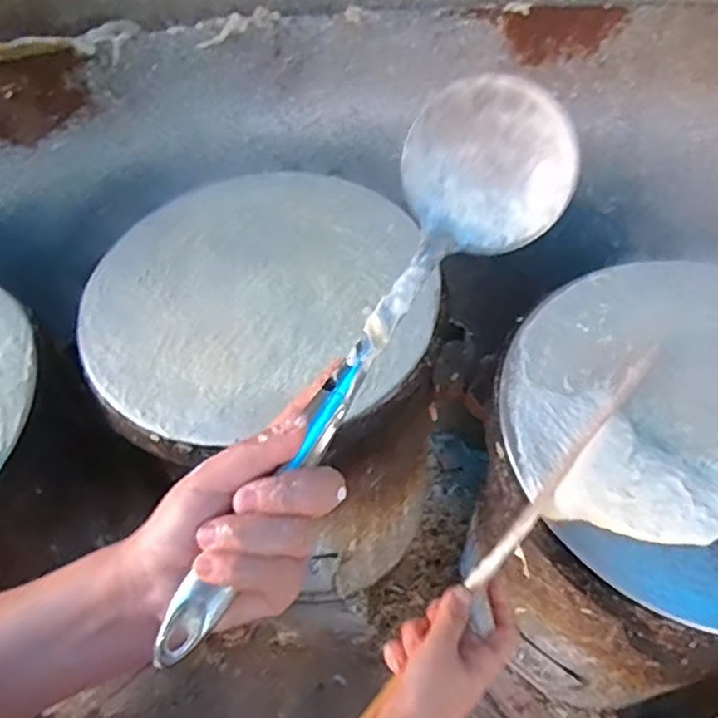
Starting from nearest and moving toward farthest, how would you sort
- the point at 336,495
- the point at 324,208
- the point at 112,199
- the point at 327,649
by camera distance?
the point at 336,495, the point at 324,208, the point at 112,199, the point at 327,649

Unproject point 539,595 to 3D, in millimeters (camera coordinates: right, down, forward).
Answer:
(189, 247, 681)

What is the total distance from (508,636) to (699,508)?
0.645 feet

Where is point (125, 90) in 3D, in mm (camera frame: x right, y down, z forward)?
(-282, -323, 785)

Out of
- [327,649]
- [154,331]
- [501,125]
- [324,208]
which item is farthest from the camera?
[327,649]

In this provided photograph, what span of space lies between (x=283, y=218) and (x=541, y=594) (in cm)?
49.5

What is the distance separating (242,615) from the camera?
304mm

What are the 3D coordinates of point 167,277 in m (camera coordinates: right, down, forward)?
(-0.207, -0.089, 0.705)

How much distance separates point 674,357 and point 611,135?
400 mm

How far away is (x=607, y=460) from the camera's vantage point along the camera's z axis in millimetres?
547

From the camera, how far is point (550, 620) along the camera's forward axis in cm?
69.5

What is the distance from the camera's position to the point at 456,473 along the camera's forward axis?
1468 mm

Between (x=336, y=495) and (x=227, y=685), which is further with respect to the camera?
(x=227, y=685)

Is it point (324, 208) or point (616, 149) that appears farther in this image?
point (616, 149)

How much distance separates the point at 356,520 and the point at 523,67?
23.49 inches

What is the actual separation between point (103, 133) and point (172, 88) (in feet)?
0.355

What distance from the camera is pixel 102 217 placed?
2.933ft

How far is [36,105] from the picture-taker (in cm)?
77.6

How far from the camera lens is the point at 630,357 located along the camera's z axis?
62.7cm

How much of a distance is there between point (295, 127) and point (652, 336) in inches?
20.47

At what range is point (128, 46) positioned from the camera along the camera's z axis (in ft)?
2.442

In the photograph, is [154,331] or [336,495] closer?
[336,495]

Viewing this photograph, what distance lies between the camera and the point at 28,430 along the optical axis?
2.006ft
